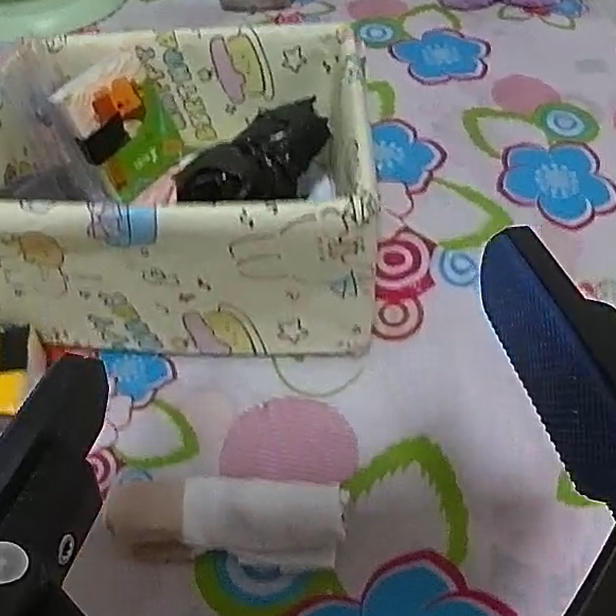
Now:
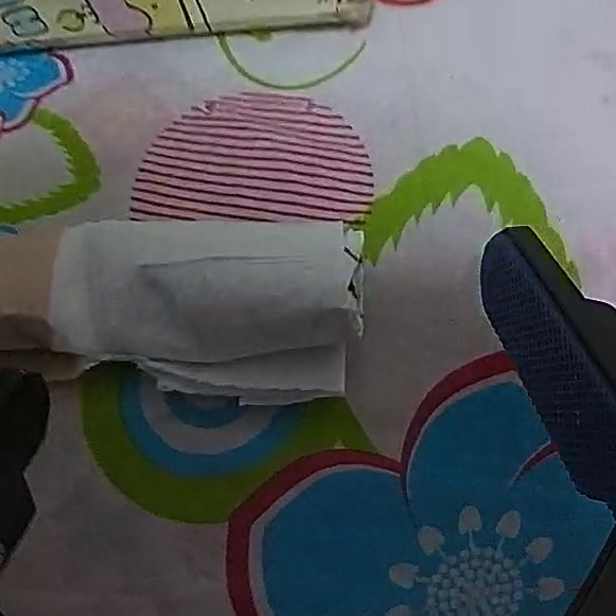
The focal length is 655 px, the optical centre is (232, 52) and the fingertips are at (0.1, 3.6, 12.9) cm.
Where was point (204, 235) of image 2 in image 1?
[263, 487]
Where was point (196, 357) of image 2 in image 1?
[258, 548]
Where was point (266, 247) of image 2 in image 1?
[297, 495]
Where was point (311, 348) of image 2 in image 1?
[318, 546]
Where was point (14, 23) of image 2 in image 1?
[140, 341]
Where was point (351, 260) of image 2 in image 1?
[342, 505]
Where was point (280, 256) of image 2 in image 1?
[304, 500]
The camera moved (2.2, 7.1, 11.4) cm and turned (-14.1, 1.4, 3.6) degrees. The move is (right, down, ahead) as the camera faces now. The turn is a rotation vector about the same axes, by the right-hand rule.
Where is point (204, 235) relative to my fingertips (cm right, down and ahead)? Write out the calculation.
In image 1: (263, 487)
Lens distortion: too large to triangulate
Estimated depth ≈ 12.5 cm
Right of the camera = (x - centre x) * depth / focal length = (204 - 232) * 12.5 / 655 = -0.5 cm
Down from the camera = (y - centre y) * depth / focal length = (235 - 52) * 12.5 / 655 = 3.5 cm
From the fingertips = (right, down, depth) - fingertips = (-0.5, 3.5, 12.5) - (0.1, 3.6, 12.9) = (-0.6, -0.1, -0.4) cm
Would the fingertips close on that exact spot? yes
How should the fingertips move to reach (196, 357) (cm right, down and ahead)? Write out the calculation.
In image 1: (258, 548)
Lens distortion: too large to triangulate
Estimated depth ≈ 11.3 cm
Right of the camera ≈ -0.7 cm
Down from the camera ≈ 5.7 cm
From the fingertips = (right, down, depth) - fingertips = (-0.7, 5.7, 11.3) - (0.1, 3.6, 12.9) = (-0.8, 2.1, -1.6) cm
Would the fingertips close on that exact spot? maybe
